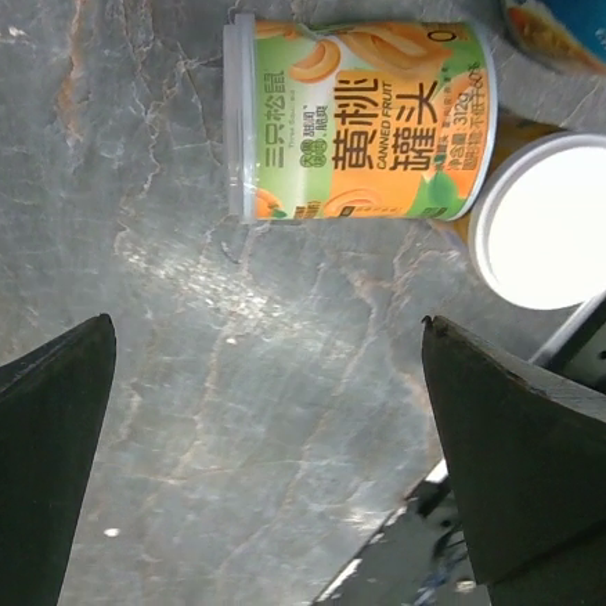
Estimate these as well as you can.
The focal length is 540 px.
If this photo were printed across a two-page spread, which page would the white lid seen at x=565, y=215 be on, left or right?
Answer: right
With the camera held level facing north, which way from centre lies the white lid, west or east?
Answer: east
